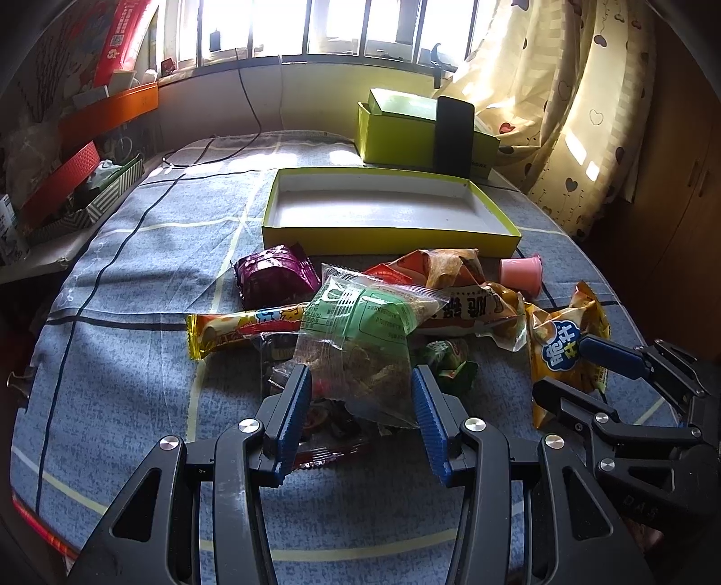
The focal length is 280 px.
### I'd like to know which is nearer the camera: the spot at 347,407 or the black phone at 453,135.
the spot at 347,407

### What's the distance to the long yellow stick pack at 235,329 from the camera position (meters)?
approximately 0.168 meters

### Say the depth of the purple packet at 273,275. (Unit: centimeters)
approximately 19.4 centimeters

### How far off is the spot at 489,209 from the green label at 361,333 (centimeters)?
approximately 30.5 centimeters

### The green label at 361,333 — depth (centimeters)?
approximately 12.3 centimeters

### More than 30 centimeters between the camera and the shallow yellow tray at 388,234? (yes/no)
no

